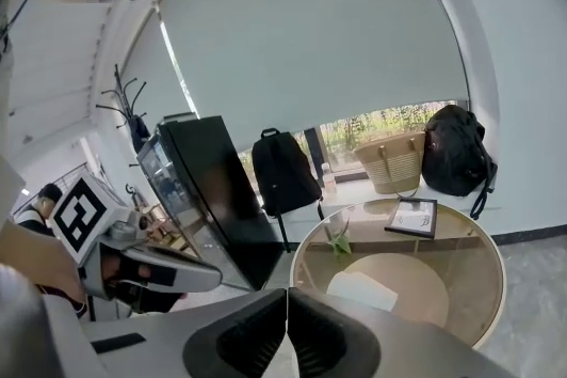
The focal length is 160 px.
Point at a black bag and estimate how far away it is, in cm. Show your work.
Location: (287, 183)
Edges: (256, 177), (307, 160)
Size in the image = √((307 - 256)² + (177 - 160)²) = 54 px
Real size ≈ 35.3 cm
Depth = focal length × real size / size in the image = 160 × 35.3 / 54 = 104.6 cm
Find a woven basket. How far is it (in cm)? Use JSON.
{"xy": [391, 160], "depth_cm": 71.3}
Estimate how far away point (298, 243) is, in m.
1.268
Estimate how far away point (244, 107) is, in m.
1.054
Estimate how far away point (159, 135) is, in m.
0.595
